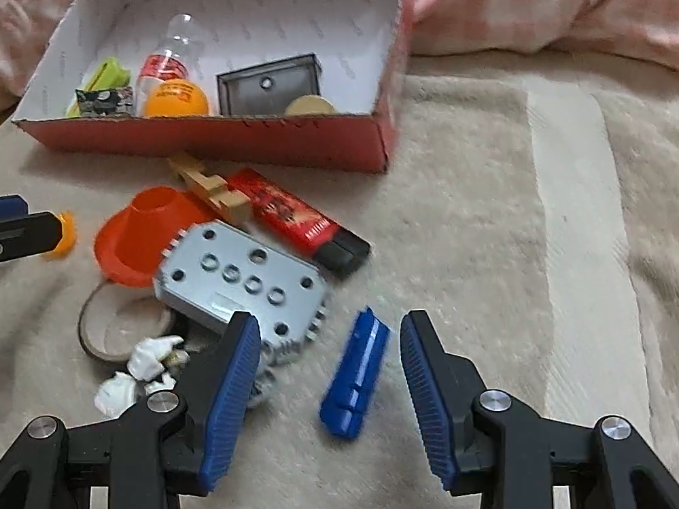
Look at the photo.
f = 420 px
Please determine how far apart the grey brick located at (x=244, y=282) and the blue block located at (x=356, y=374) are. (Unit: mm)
56 mm.
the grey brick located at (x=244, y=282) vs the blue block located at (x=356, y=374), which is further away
The grey brick.
